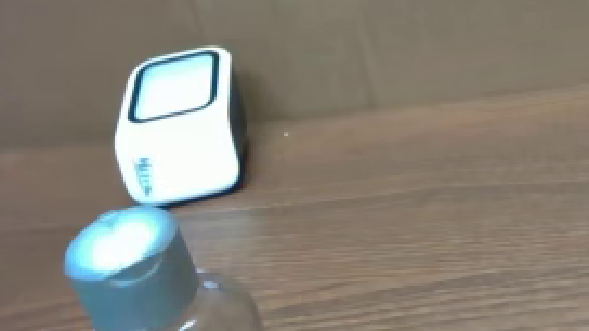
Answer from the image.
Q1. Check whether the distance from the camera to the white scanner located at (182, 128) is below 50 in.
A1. Yep.

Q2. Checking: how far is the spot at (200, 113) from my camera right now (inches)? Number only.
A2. 22.4

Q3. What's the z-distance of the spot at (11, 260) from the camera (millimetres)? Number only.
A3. 582

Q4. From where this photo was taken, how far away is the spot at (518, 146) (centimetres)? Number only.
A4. 52.1

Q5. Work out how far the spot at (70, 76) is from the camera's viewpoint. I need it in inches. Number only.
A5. 29.6

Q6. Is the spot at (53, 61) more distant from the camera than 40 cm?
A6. Yep.

